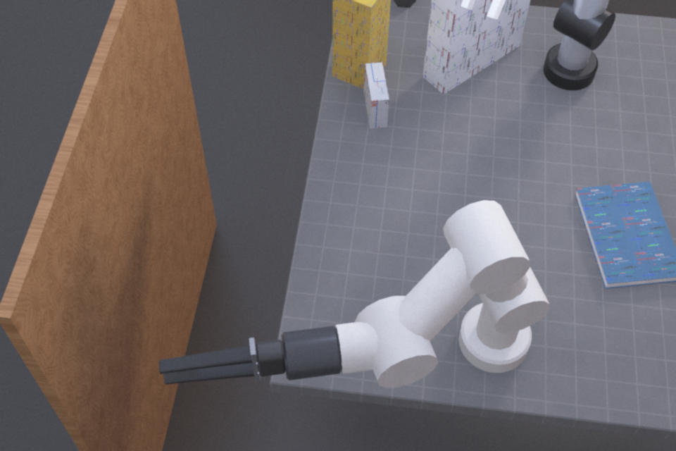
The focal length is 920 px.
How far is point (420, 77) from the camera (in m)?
1.639
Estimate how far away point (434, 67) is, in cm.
159.3
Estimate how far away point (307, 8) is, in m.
3.012
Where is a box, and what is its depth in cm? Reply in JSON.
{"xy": [376, 95], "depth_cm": 151.9}
